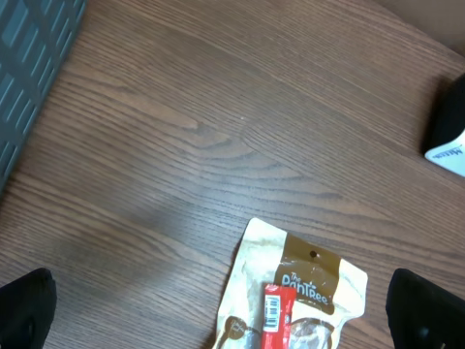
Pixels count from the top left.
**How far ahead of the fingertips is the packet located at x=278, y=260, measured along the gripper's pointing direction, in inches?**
7.2in more.

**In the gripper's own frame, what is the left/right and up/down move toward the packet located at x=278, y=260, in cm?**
Shift 6.4cm to the right and 14.9cm down.

